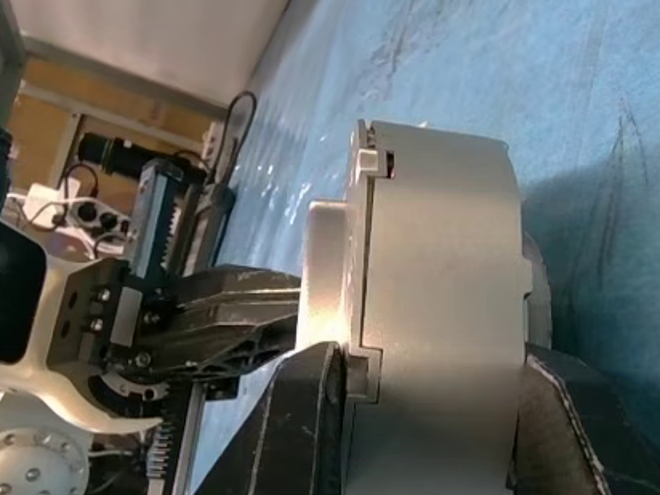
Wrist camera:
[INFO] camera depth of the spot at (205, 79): 1.213 m
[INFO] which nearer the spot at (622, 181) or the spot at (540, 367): the spot at (540, 367)
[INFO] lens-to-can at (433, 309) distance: 0.091 m
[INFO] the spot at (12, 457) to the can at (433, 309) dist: 0.240 m
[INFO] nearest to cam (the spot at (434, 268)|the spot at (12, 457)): the spot at (434, 268)
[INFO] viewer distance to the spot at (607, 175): 0.132 m
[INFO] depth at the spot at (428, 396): 0.087 m
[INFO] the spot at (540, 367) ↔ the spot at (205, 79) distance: 1.206 m
